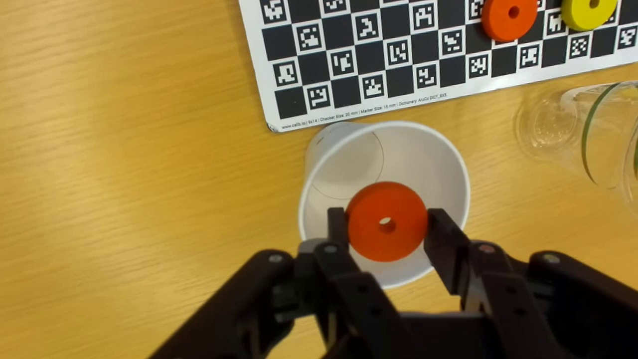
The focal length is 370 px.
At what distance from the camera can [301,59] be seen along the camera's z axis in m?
0.25

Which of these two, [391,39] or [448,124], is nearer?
[391,39]

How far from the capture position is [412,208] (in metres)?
0.16

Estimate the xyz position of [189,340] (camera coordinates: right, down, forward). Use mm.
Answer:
(-30, 37, 85)

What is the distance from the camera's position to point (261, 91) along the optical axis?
25.3 centimetres

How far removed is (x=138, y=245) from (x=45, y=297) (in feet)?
0.28

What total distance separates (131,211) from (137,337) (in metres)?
0.12

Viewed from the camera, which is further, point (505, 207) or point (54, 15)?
point (505, 207)

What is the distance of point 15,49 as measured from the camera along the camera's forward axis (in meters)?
0.23

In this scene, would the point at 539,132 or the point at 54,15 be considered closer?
the point at 54,15

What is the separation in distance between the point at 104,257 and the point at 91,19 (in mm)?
171

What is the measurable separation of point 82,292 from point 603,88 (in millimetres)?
401

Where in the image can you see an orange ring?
(386,198)

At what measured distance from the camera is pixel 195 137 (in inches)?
10.41

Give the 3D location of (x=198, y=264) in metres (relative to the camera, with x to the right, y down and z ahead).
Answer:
(-0.099, 0.067, 0.295)

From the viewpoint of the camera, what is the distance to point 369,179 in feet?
0.94

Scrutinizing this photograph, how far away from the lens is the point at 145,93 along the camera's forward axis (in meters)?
0.25

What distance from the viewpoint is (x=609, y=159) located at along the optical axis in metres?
0.21
